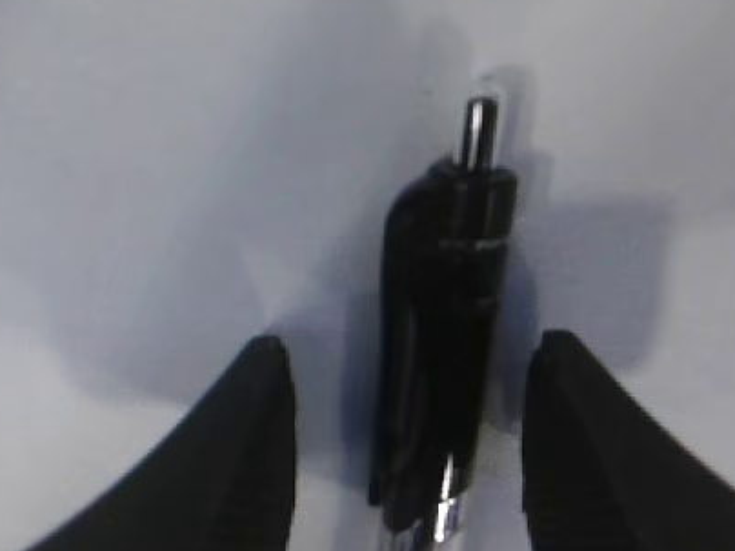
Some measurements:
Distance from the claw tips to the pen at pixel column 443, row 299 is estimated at 0.6 in.
